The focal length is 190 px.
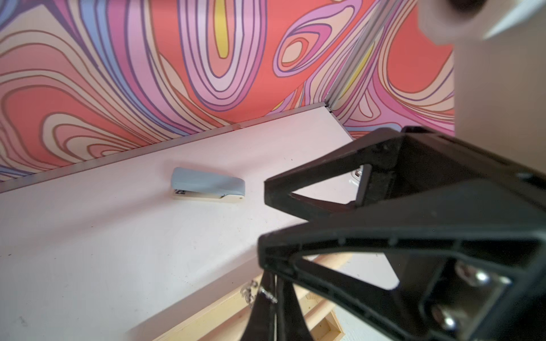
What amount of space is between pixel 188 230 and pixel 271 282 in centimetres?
35.5

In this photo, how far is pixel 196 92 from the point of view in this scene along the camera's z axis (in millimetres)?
439

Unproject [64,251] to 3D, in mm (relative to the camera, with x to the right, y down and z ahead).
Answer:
(-345, 129, 313)

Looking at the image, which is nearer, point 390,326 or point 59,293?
point 390,326

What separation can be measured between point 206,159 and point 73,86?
0.821 ft

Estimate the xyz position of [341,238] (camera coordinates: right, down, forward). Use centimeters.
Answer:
(2.4, 2.4, 6.8)

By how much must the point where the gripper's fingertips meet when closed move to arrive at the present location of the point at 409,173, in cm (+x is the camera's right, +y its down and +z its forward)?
(7.1, -4.7, 0.5)

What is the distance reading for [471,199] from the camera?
0.06 metres

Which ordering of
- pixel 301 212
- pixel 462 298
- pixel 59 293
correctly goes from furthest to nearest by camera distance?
pixel 59 293 > pixel 301 212 > pixel 462 298

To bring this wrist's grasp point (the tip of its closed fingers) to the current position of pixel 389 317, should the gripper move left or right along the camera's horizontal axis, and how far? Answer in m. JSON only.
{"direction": "right", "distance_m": 0.045}

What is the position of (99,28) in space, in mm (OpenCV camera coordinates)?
(-251, -187, 274)

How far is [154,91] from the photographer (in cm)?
38.5

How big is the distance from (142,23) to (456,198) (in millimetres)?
416

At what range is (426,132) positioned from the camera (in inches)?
4.44

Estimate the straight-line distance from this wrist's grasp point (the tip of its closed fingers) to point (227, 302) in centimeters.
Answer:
31.0

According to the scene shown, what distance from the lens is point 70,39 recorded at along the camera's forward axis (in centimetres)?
26.6

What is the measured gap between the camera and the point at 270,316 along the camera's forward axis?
0.209ft

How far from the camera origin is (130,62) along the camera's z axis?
326 mm

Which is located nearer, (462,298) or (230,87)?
(462,298)

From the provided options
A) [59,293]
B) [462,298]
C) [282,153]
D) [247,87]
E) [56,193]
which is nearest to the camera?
[462,298]

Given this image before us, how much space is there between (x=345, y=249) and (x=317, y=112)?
67.5 cm

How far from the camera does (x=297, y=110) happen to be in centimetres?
69.3

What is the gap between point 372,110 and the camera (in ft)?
2.16

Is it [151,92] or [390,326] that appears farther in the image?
[151,92]

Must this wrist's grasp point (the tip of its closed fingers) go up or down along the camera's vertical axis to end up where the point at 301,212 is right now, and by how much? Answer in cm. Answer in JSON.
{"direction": "up", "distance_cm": 2.5}

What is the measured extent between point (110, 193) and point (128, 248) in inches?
4.45
